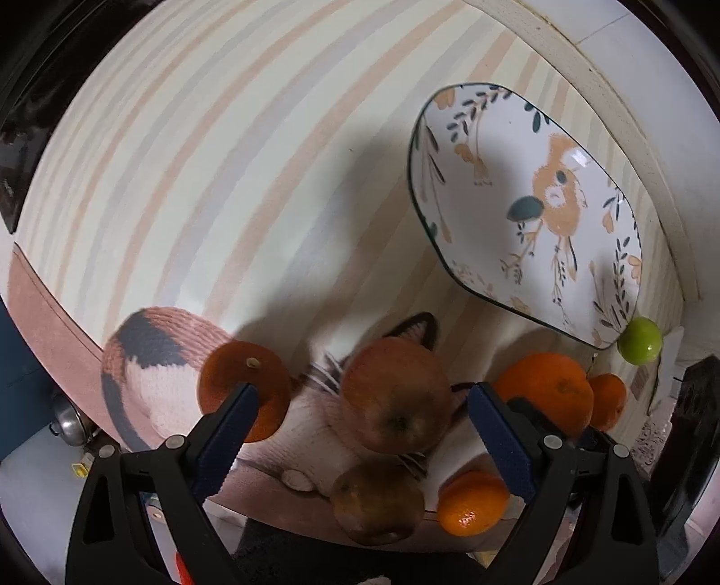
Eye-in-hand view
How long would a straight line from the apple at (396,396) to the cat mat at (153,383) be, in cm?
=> About 17.1 centimeters.
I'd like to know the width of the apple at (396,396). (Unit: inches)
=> About 2.2 inches.
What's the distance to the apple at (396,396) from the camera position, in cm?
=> About 11.9 centimeters.
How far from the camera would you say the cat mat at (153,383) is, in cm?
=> About 15.3 centimeters.
